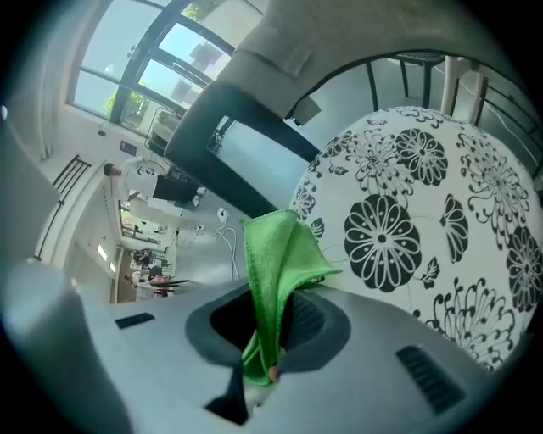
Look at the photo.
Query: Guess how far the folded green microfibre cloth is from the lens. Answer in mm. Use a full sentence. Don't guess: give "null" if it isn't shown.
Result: The estimated depth of the folded green microfibre cloth from the camera is 90 millimetres.
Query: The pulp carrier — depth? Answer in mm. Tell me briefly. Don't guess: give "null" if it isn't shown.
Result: null
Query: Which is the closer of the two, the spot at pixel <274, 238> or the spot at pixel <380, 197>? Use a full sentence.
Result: Looking at the spot at pixel <274, 238> and the spot at pixel <380, 197>, what sits nearer the lens is the spot at pixel <274, 238>.
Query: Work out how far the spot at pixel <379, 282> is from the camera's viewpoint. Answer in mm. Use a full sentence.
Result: From the viewpoint of this photo, the spot at pixel <379, 282> is 95 millimetres away.
